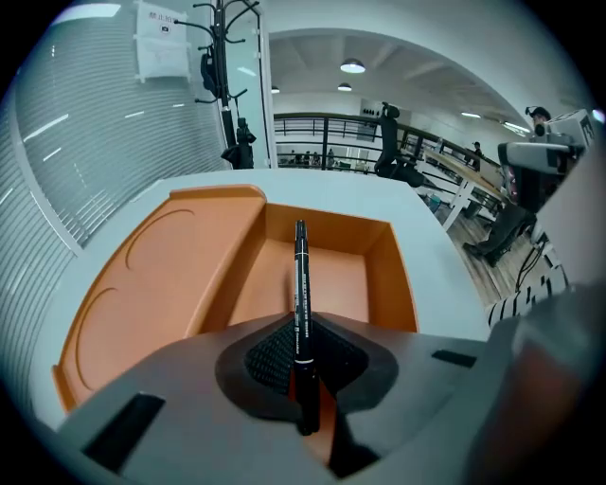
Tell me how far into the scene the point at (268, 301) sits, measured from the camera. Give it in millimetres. Roughly 131 mm
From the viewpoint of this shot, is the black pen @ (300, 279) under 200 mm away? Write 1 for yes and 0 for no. 1
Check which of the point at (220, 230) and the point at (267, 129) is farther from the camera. The point at (267, 129)
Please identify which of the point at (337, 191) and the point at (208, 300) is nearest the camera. The point at (208, 300)
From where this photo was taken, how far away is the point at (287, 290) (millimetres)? Roughly 140 mm
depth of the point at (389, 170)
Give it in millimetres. Roughly 1319 mm
